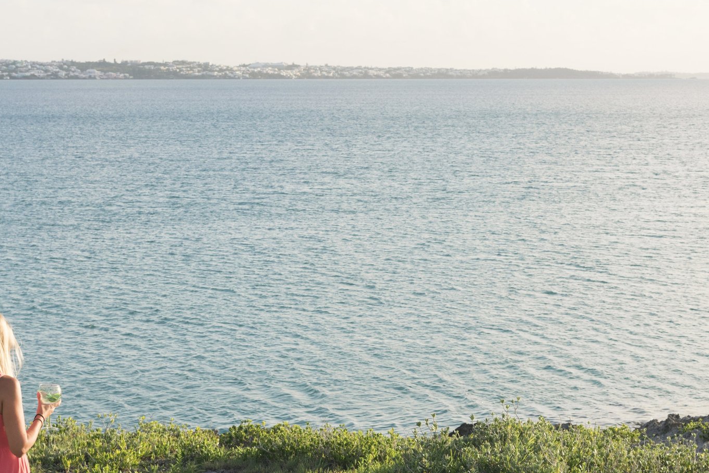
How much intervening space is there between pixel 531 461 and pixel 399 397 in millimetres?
13337

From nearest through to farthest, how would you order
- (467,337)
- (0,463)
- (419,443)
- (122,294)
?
(0,463), (419,443), (467,337), (122,294)

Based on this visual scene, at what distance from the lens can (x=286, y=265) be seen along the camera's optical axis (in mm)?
37645

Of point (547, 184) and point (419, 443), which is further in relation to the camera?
point (547, 184)

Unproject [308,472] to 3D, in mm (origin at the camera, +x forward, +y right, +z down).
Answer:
(11512, -627, 3185)

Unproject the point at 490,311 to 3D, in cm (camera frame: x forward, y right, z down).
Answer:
(3030, 481, 264)

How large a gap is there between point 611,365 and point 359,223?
24461 millimetres

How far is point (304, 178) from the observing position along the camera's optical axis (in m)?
67.2

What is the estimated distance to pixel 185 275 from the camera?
117 ft

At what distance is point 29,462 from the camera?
1196cm

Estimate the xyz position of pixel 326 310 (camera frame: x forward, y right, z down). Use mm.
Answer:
(30788, -1001, 2659)

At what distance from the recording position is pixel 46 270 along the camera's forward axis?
36.4 m

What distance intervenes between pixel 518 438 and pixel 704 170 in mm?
68656

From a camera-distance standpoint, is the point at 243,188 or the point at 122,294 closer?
the point at 122,294

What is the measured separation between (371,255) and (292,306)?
29.4 ft

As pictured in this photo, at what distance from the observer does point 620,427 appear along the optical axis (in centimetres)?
1334

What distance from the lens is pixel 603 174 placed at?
70.0 meters

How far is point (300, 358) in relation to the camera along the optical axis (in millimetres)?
25713

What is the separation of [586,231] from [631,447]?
34.5m

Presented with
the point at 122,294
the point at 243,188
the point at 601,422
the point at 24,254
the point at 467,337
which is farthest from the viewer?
the point at 243,188

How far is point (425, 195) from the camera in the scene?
58.6m

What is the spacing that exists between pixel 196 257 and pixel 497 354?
18.0m

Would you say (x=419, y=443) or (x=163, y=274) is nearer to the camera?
(x=419, y=443)
